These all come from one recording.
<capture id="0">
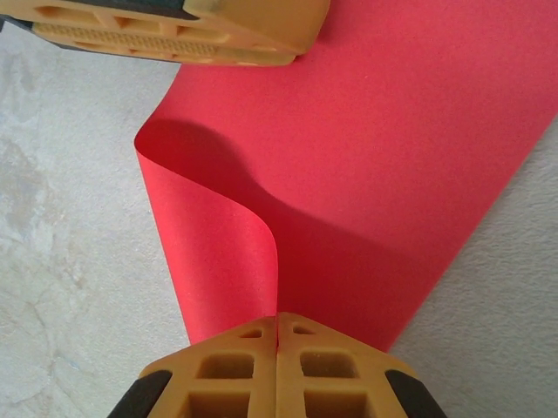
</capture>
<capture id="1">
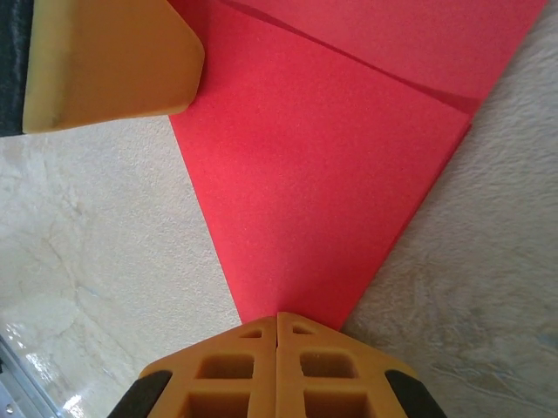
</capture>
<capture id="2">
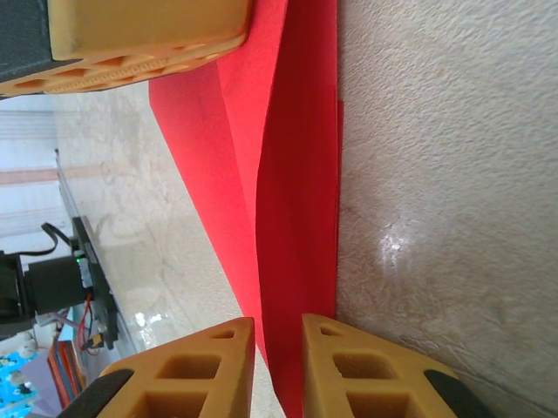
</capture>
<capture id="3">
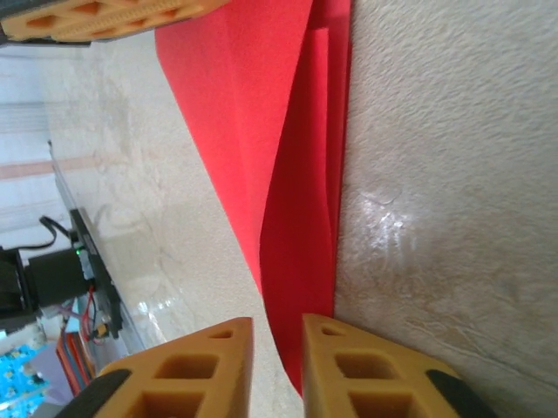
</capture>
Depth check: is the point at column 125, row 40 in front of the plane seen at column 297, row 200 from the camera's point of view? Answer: no
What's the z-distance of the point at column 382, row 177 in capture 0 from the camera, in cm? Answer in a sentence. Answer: The z-distance from the camera to the point at column 382, row 177 in capture 0 is 8.6 centimeters.
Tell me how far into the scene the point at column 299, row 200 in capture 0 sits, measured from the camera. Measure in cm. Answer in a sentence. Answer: The point at column 299, row 200 in capture 0 appears at a camera distance of 9.9 centimeters.
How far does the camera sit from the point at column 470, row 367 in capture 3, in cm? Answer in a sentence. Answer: The z-distance from the camera to the point at column 470, row 367 in capture 3 is 6.2 centimeters.
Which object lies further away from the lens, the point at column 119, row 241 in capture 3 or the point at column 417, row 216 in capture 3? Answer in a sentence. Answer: Given the point at column 119, row 241 in capture 3 and the point at column 417, row 216 in capture 3, the farther one from the lens is the point at column 119, row 241 in capture 3.
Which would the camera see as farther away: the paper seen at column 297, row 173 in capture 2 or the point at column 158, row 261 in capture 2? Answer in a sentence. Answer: For the paper seen at column 297, row 173 in capture 2 versus the point at column 158, row 261 in capture 2, the deeper object is the point at column 158, row 261 in capture 2.
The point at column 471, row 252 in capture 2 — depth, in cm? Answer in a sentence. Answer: From the lens, the point at column 471, row 252 in capture 2 is about 6.1 centimeters away.
